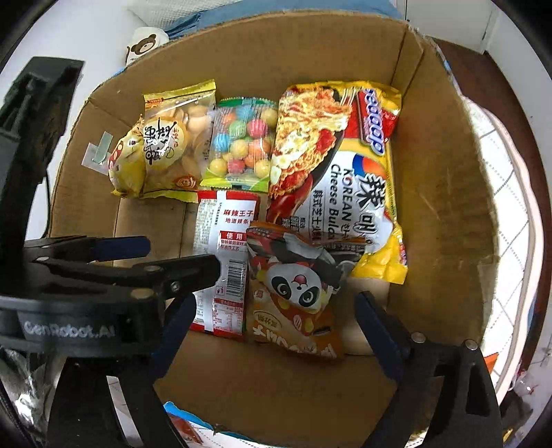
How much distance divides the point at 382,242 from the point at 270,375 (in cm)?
11.8

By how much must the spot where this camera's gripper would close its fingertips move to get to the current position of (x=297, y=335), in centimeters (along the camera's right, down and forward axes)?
(1.5, 3.4, 0.6)

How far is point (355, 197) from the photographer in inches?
5.00

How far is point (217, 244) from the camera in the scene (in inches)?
7.11

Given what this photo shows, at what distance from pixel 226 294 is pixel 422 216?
0.534ft

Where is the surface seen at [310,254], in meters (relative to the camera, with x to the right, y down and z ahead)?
(0.021, 0.013, 0.127)

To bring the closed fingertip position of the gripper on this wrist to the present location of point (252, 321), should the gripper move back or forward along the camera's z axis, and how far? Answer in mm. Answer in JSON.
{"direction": "forward", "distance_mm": 40}

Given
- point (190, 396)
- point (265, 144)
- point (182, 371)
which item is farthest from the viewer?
point (265, 144)

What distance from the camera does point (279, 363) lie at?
14.0 cm

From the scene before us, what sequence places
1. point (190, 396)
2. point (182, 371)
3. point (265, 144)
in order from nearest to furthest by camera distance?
point (190, 396) → point (182, 371) → point (265, 144)

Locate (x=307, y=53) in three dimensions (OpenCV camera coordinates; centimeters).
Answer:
(2.5, -13.9, 12.1)

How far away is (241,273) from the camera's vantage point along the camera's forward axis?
175 millimetres

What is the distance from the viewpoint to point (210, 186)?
18.6 centimetres

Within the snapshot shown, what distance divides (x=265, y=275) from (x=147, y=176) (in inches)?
6.11

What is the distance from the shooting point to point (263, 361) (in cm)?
14.2

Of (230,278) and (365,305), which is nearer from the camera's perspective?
(365,305)

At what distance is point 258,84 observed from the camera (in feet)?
0.520

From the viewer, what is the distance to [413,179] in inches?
4.86

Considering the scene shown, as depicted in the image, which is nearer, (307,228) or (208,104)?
(307,228)

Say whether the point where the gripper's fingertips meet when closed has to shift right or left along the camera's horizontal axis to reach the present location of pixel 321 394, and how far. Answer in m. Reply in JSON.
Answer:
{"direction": "right", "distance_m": 0.027}

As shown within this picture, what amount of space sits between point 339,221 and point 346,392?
0.366 ft

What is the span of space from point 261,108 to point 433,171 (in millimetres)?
146

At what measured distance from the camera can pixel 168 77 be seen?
0.144 meters

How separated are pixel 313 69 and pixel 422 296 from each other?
187mm

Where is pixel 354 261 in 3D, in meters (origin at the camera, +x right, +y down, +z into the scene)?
(0.046, 0.016, 0.118)

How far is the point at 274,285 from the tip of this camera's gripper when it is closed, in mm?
4

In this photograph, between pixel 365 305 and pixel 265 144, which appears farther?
pixel 265 144
